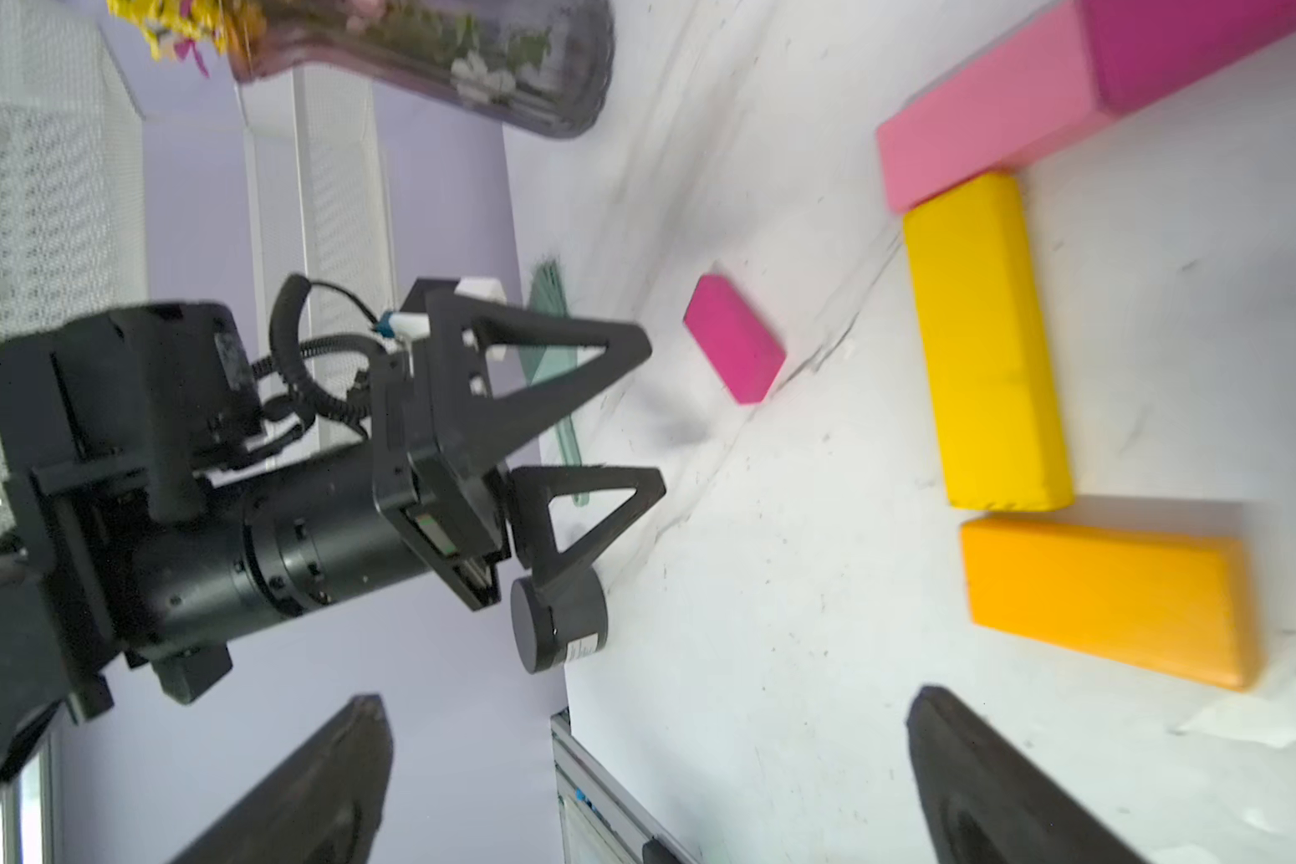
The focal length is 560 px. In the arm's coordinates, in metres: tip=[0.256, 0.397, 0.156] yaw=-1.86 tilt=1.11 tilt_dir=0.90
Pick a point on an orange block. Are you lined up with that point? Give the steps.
Orange block: pixel (1111, 597)
Going straight down, the gripper lands at: (1052, 575)
Gap right in the picture ≈ 0.013 m
Gap up in the picture ≈ 0.000 m
Picture right, in the arm's axes = (cos(yaw), sin(yaw)) = (cos(-1.86), sin(-1.86)) = (-0.285, -0.958)
Picture up, in the arm's axes = (-sin(yaw), cos(yaw)) = (0.958, -0.285)
Move = gap right × picture right + gap up × picture up = 0.013 × (-0.285, -0.958) + 0.000 × (0.958, -0.285) = (-0.004, -0.012) m
New position = tip + move = (0.256, 0.397) + (-0.004, -0.012) = (0.252, 0.385) m
Length of the move = √((-0.004)² + (-0.012)²) = 0.013 m
Lined up (within 0.02 m)? 0.013 < 0.02, so yes
